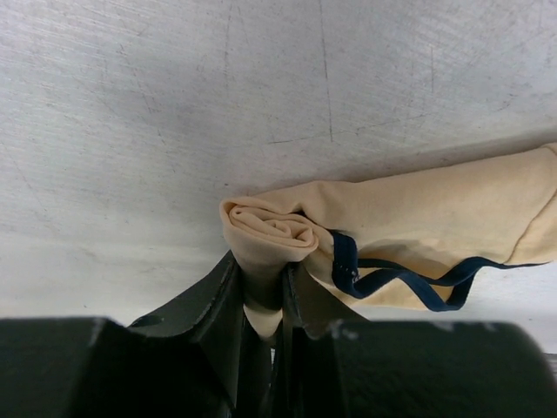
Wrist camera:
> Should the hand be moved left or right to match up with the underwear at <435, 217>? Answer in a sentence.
For the underwear at <435, 217>, it's right.
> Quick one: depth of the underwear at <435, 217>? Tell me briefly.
Somewhere near 4.9 inches.
